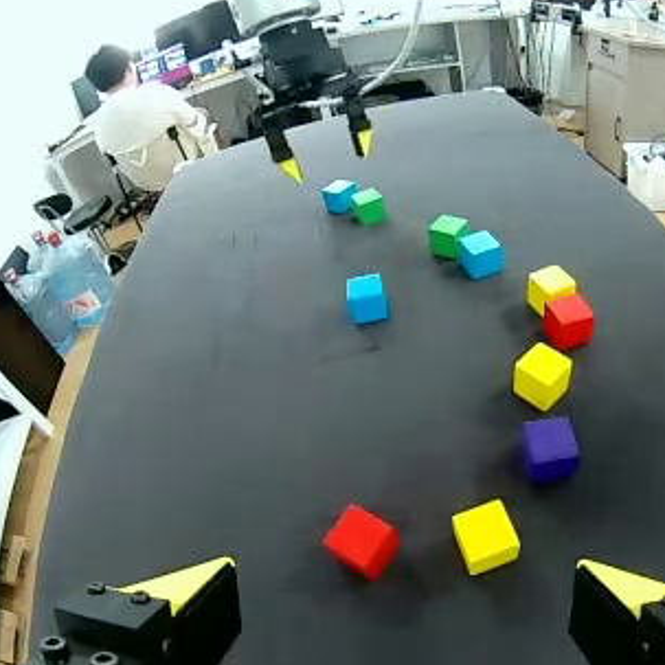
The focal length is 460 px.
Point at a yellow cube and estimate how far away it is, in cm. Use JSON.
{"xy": [486, 536], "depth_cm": 24.6}
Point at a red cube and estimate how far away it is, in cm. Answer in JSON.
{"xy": [361, 540], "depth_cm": 25.5}
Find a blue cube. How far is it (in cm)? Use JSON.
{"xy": [365, 288], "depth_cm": 39.0}
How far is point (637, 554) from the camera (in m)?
0.249
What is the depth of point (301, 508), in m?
0.304
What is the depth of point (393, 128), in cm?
70.7
